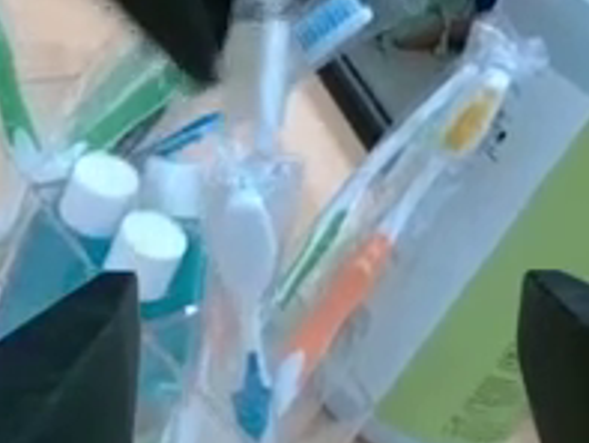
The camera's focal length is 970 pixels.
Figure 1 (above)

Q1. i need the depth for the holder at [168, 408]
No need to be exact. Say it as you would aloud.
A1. Thirty-three centimetres.

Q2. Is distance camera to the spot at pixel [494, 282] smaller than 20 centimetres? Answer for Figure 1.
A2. No.

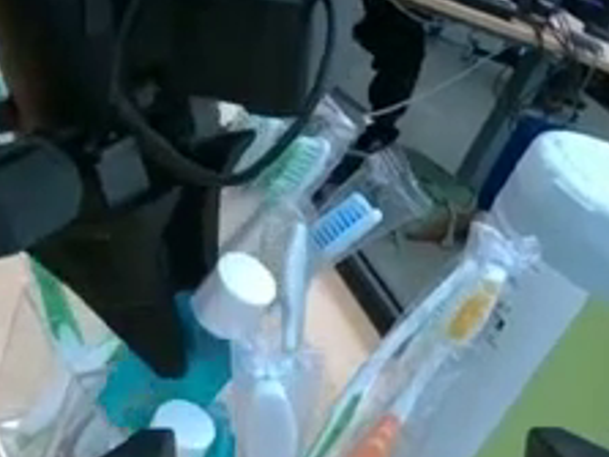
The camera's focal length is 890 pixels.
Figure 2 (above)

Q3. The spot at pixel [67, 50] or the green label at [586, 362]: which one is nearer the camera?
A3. The spot at pixel [67, 50].

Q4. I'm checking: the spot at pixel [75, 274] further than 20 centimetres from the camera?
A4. Yes.

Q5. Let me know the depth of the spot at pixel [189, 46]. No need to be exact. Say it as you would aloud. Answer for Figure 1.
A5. Twenty-eight centimetres.

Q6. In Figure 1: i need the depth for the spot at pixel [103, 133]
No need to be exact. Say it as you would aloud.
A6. Thirty-six centimetres.

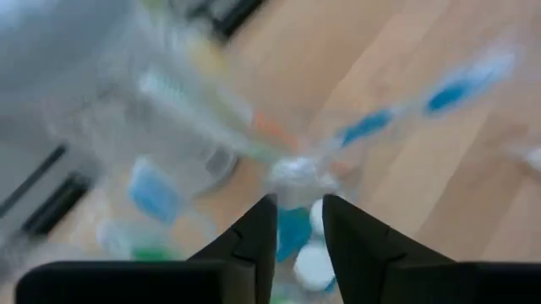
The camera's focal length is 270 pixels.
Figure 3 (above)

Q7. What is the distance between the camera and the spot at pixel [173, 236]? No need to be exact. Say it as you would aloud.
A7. Twenty-seven centimetres.

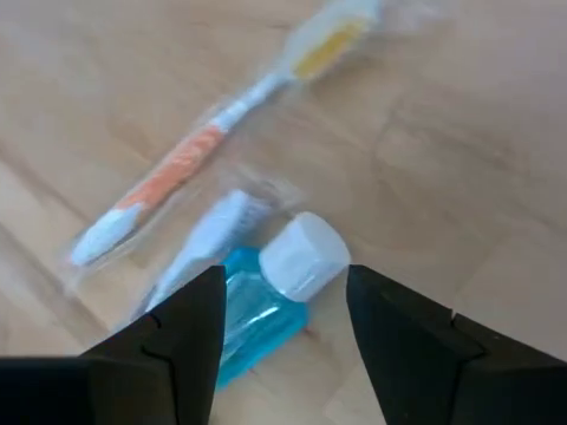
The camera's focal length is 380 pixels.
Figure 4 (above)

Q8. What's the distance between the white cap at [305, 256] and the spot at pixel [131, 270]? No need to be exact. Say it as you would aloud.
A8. Ten centimetres.

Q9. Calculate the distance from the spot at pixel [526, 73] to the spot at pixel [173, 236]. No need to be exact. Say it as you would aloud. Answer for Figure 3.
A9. Thirty-seven centimetres.

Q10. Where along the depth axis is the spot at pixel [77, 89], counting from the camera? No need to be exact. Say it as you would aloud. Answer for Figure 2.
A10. Twenty-six centimetres.

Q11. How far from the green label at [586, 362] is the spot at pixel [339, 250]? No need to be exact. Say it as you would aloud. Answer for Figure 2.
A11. Ten centimetres.

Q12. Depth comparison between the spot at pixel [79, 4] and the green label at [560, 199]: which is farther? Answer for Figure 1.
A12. The spot at pixel [79, 4].

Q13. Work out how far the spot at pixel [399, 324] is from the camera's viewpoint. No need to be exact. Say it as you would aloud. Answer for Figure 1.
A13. Thirty-nine centimetres.

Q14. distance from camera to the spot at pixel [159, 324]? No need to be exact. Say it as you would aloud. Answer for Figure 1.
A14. Thirty-three centimetres.

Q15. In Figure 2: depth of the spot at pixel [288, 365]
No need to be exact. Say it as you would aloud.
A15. Thirty centimetres.

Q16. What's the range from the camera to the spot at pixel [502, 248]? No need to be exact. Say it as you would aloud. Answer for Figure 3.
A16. Twenty-one centimetres.

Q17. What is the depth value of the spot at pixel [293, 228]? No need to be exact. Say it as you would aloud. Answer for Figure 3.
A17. Twenty-five centimetres.

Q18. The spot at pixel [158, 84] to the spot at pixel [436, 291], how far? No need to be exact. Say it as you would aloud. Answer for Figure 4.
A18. Thirteen centimetres.

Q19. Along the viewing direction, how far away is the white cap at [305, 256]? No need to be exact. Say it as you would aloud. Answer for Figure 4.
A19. Thirteen centimetres.

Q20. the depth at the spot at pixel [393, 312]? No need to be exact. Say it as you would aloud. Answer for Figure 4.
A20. Eight centimetres.

